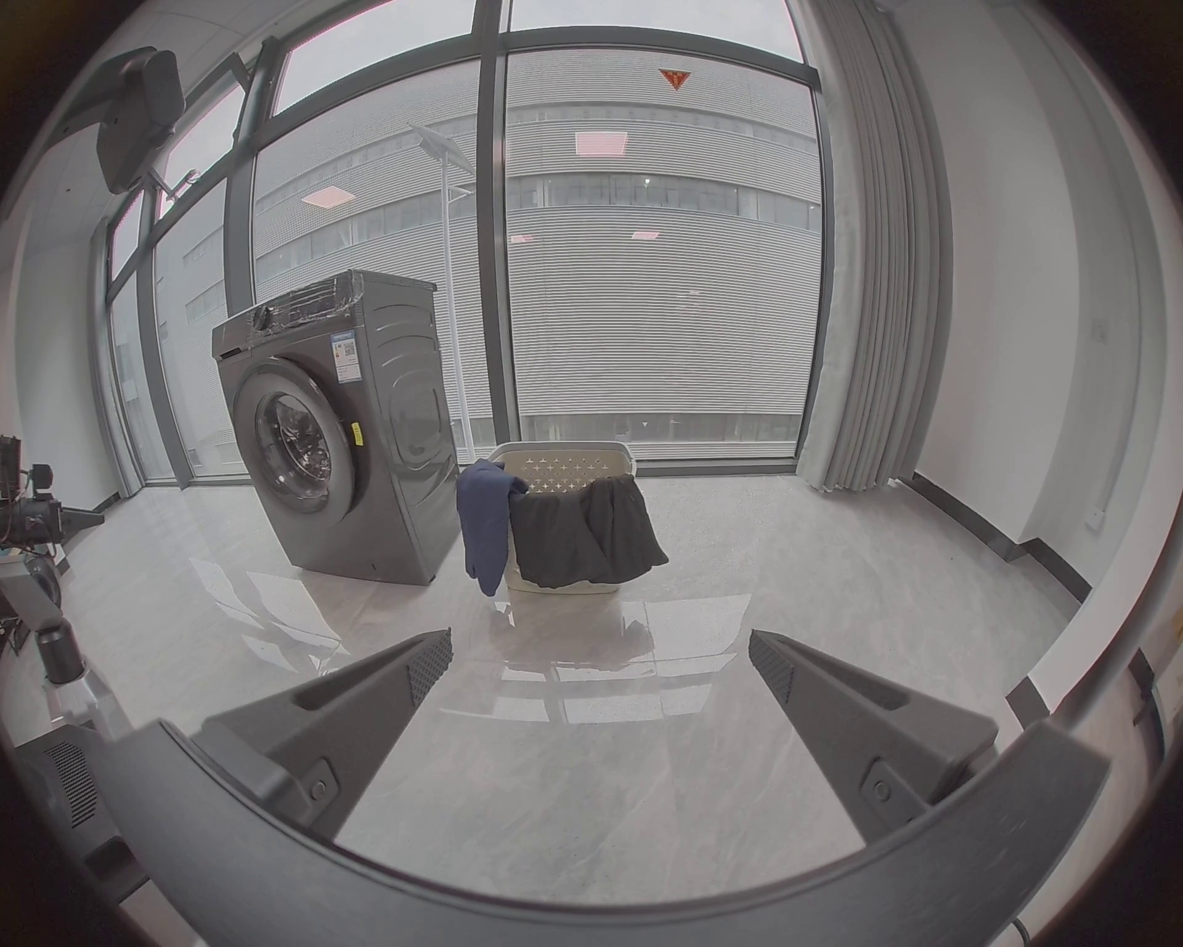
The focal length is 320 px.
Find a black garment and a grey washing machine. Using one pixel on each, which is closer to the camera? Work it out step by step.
Black garment: at (593, 534), depth ≈ 68.8 cm
Grey washing machine: at (330, 373), depth ≈ 57.0 cm
Compare the depths: 57.0 < 68.8
Answer: grey washing machine
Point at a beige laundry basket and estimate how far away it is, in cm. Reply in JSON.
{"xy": [548, 465], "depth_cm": 93.1}
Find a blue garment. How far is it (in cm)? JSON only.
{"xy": [482, 488], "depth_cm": 66.2}
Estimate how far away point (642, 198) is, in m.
1.050
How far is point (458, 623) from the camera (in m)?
0.740
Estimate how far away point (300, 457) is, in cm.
75.5
